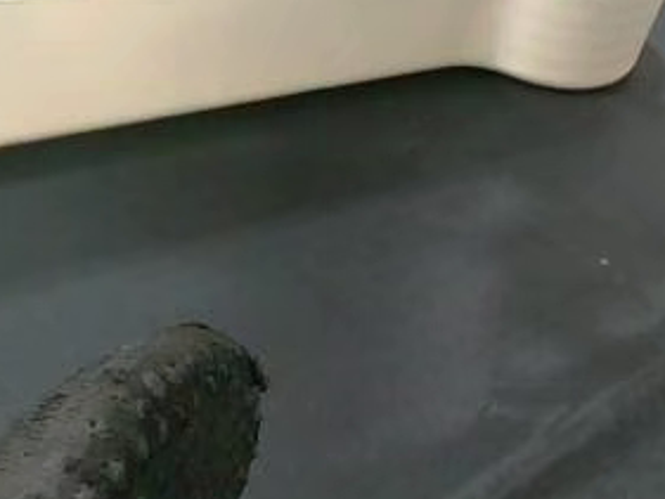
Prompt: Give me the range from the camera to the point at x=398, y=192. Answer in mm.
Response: Somewhere near 242 millimetres.

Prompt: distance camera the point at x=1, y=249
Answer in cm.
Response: The point at x=1, y=249 sits about 20.9 centimetres away.

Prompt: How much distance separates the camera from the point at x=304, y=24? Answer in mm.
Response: 245 millimetres from the camera.

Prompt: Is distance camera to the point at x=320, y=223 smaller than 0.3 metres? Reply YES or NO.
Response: YES

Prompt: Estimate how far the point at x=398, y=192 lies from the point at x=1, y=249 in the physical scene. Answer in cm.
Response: Roughly 9.1 centimetres in a straight line.

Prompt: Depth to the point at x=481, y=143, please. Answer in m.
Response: I'd say 0.263 metres.

